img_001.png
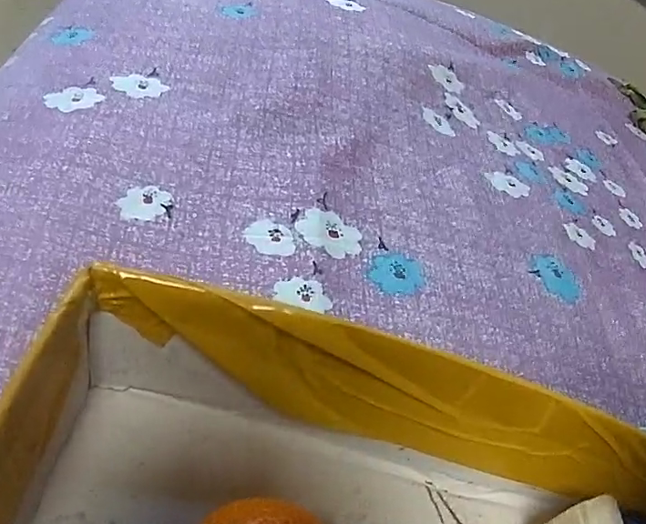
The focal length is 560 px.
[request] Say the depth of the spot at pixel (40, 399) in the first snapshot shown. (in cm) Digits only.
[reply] 10.0
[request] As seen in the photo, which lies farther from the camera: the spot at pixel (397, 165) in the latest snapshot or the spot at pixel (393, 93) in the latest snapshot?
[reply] spot at pixel (393, 93) in the latest snapshot
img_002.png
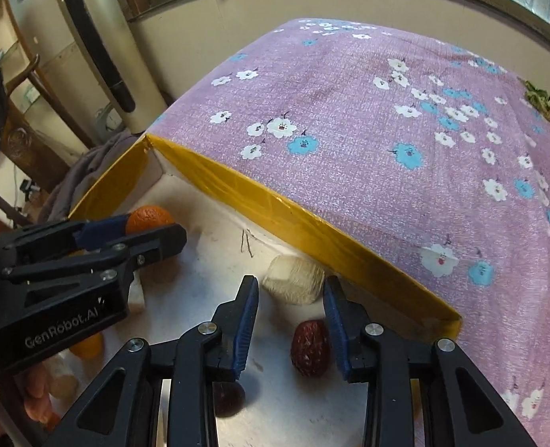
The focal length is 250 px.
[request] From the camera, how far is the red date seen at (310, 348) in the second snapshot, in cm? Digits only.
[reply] 10.3
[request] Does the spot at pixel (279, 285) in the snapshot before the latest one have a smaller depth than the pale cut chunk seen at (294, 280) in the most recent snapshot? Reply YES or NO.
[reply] NO
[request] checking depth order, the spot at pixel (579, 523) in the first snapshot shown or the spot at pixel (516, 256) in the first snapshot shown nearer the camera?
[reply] spot at pixel (579, 523) in the first snapshot shown
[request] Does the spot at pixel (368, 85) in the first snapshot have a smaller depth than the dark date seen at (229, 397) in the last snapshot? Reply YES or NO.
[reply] NO
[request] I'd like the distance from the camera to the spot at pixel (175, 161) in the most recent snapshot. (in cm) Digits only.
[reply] 15.5
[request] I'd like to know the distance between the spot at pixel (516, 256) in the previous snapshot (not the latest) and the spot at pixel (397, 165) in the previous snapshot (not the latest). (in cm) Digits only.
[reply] 6.7
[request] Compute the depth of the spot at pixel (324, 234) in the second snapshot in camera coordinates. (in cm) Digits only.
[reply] 10.7
